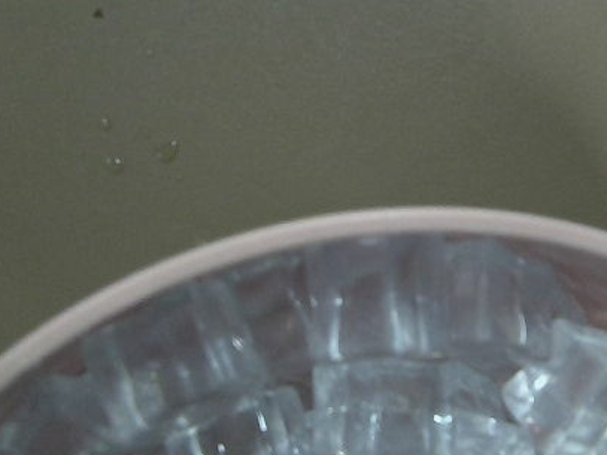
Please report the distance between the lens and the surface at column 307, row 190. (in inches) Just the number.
7.9
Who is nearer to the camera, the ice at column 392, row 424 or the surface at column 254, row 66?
ice at column 392, row 424
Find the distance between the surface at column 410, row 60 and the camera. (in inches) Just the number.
7.6
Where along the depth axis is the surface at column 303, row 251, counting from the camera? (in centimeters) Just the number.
12.7
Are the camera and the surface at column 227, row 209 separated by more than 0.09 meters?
Yes.
